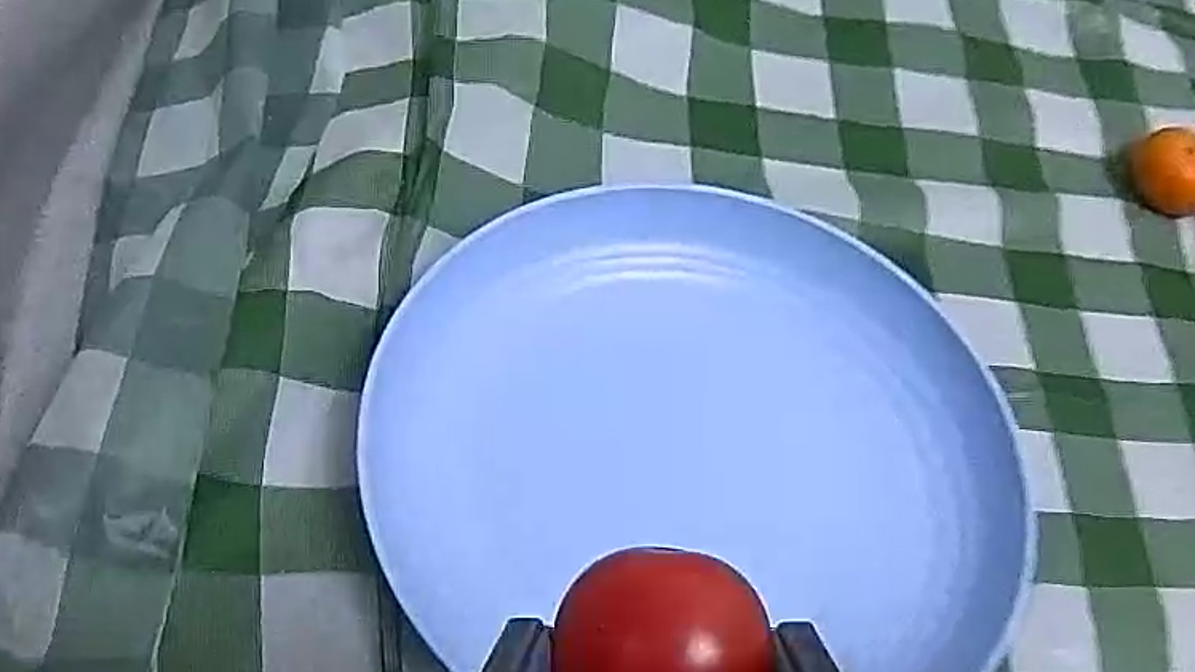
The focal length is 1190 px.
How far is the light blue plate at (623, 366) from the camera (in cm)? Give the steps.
True span ≈ 19.8 cm
Edges: (360, 425), (1018, 451)
Apparent span = √((1018 − 360)² + (451 − 425)²) = 659 px
Depth = focal length × true span / apparent span = 1190 × 19.8 / 659 = 35.8 cm
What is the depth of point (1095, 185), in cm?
47.4
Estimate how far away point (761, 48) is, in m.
0.474
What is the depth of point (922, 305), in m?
0.382
